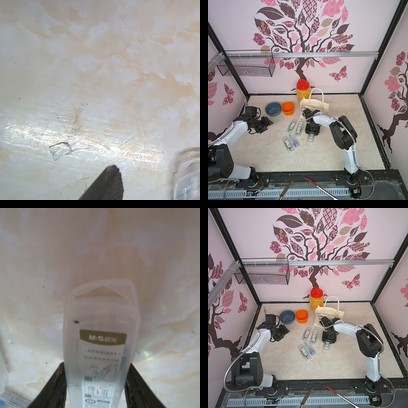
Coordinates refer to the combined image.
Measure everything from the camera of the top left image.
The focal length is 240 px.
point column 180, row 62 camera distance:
18.4 cm
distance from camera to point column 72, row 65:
17.0 cm
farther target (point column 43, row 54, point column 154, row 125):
point column 154, row 125
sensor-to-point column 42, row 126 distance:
18.4 cm
